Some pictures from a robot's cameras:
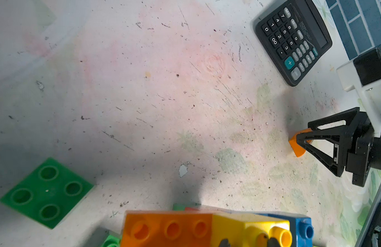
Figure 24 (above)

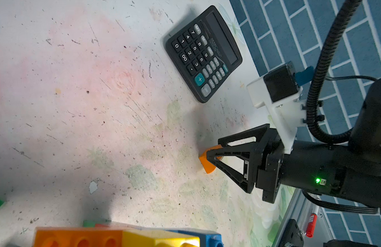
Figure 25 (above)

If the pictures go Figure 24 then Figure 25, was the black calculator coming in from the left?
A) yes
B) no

B) no

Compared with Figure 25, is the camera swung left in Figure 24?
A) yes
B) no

A) yes

